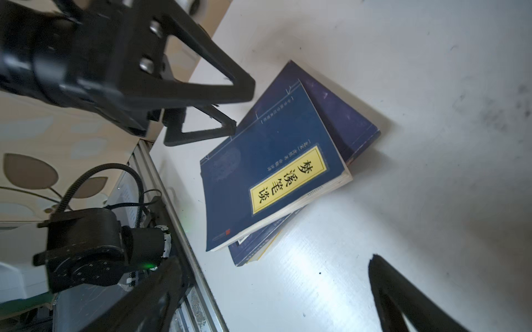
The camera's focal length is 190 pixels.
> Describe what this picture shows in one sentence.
A small stack of dark blue books, the top one bearing a yellow label with Chinese writing, lies on a white surface with black robotic equipment at the left.
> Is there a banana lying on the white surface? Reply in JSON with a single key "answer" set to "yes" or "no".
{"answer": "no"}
> From end to end, how long is the yellow title label at <268, 184>? (Unit: meters) Digits only.
0.090
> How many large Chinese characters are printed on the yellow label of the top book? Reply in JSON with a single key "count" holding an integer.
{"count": 4}
